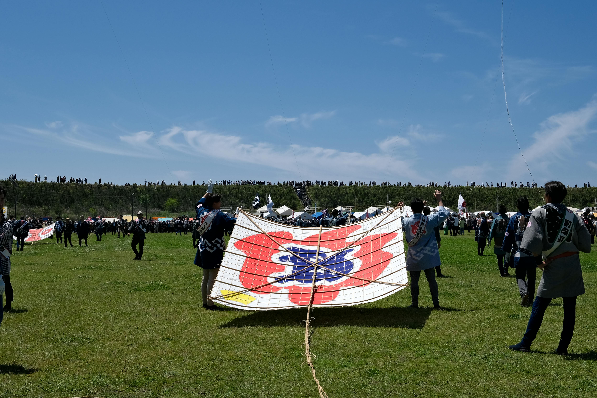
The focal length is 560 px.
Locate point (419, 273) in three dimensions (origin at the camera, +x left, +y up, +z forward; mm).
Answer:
(-2160, -1339, 9905)

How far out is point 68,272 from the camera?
17.3m

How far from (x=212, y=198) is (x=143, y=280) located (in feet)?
17.8

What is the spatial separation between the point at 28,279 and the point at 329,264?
933 cm

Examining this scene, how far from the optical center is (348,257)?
34.7 ft

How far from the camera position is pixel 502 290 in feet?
40.1

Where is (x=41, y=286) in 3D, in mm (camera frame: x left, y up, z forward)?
(6244, -2132, 13999)

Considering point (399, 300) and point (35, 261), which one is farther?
point (35, 261)

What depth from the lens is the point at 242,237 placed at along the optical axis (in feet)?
35.3

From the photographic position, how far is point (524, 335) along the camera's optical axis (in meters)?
6.58

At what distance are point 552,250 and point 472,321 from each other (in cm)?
259

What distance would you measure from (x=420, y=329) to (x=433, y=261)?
177cm

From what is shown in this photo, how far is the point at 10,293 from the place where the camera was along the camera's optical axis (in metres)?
10.4

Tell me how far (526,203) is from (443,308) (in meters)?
2.92

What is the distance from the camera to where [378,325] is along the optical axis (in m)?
8.54

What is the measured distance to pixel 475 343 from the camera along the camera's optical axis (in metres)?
7.14

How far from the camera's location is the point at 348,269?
400 inches

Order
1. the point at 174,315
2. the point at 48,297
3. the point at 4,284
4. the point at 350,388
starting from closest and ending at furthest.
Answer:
the point at 350,388, the point at 4,284, the point at 174,315, the point at 48,297

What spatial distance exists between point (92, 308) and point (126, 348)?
363cm

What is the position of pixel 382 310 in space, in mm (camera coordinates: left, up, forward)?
(-1505, -1993, 9977)

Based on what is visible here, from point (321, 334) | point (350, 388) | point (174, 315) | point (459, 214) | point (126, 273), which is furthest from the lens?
point (459, 214)

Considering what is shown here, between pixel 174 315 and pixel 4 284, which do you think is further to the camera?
pixel 174 315

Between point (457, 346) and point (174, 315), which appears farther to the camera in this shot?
point (174, 315)
